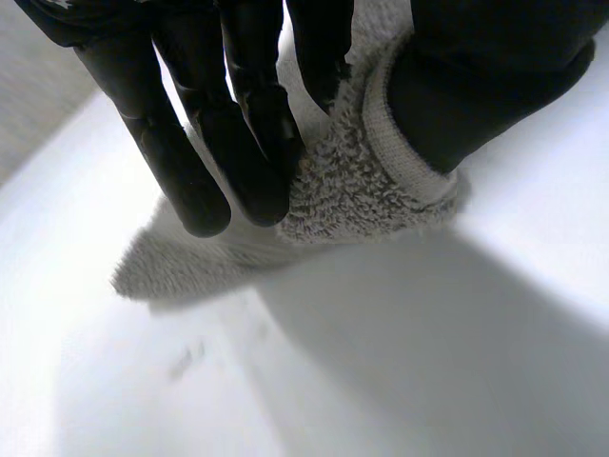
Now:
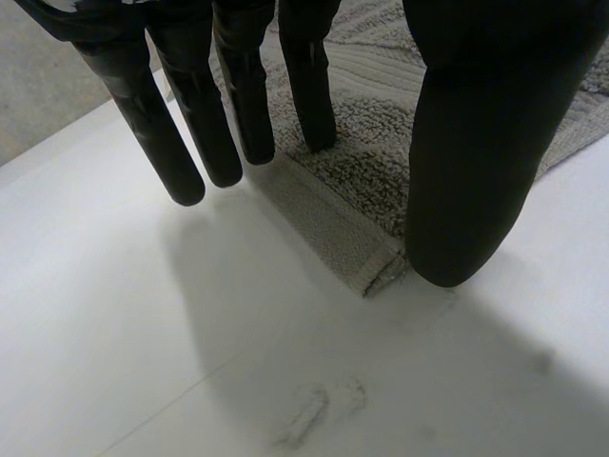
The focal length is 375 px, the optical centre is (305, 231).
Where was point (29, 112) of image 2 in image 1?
[8, 141]
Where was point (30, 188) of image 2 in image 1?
[28, 217]
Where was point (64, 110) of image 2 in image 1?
[36, 134]
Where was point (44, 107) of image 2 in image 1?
[19, 134]
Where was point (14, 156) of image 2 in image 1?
[6, 180]
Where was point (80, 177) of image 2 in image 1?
[63, 208]
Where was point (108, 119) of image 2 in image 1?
[75, 144]
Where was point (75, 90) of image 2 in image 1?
[41, 115]
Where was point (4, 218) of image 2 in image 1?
[15, 248]
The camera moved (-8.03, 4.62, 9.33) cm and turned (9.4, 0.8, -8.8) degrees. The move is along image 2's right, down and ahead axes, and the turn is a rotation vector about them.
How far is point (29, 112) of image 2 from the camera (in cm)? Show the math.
Same point in image 1: (8, 141)
Lens distortion: small
With the camera's turn undone = (8, 141) rotated by (-9.4, -0.8, 8.8) degrees = (22, 160)
Disparity in y = 160 − 112 = 48 px
Pixels from centre = 160 − 231 = -71 px
Depth = (focal length × move down − pixels from centre × move ahead) ÷ disparity = (375 × 4.62 − (-71) × 9.33) ÷ 48 = (1732.5 − (-662.43)) ÷ 48 = 2394.93 ÷ 48 = 49.9 cm
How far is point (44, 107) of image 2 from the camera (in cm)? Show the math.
Same point in image 1: (19, 134)
Lens distortion: small
With the camera's turn undone = (19, 134) rotated by (-9.4, -0.8, 8.8) degrees = (35, 155)
Disparity in y = 155 − 107 = 48 px
Pixels from centre = 155 − 231 = -76 px
Depth = (focal length × move down − pixels from centre × move ahead) ÷ disparity = (375 × 4.62 − (-76) × 9.33) ÷ 48 = (1732.5 − (-709.08)) ÷ 48 = 2441.58 ÷ 48 = 50.9 cm
